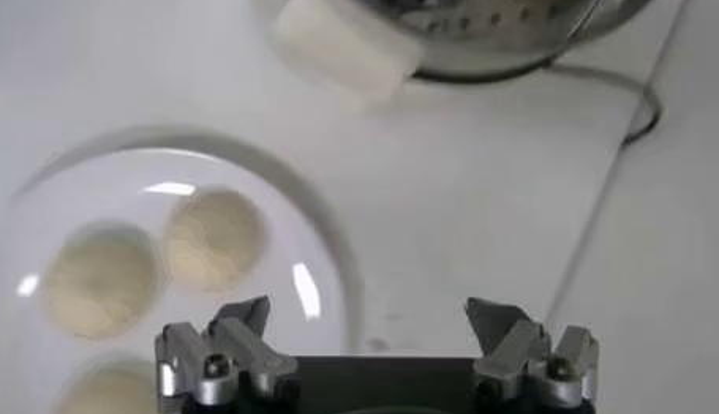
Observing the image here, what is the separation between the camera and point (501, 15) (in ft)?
1.21

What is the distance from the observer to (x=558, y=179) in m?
0.54

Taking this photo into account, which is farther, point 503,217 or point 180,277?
point 503,217

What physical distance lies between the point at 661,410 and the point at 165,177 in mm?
558

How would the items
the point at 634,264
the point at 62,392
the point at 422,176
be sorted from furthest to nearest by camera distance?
the point at 634,264 → the point at 422,176 → the point at 62,392

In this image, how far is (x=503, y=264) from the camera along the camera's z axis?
524 mm

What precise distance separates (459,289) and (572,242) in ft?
0.44

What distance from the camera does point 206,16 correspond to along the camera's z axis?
0.46 m

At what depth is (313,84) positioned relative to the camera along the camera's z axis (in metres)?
0.48

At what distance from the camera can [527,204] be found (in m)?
0.53

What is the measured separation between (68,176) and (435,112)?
0.33 meters

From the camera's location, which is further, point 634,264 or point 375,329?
point 634,264

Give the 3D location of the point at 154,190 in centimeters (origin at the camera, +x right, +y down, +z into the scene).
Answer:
(-17.4, -1.4, 43.2)

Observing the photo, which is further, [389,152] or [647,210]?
[647,210]

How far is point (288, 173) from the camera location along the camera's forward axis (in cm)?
47.5

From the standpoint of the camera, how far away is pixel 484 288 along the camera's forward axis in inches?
20.42

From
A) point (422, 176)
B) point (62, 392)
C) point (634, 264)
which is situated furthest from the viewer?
point (634, 264)

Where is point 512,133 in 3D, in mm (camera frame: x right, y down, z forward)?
(156, -75, 530)

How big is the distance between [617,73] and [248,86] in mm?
395

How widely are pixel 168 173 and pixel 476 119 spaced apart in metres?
0.30

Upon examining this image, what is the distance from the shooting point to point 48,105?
0.43 meters

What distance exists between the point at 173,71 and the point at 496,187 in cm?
32.9

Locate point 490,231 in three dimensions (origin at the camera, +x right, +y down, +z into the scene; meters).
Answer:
(0.131, 0.024, 0.522)
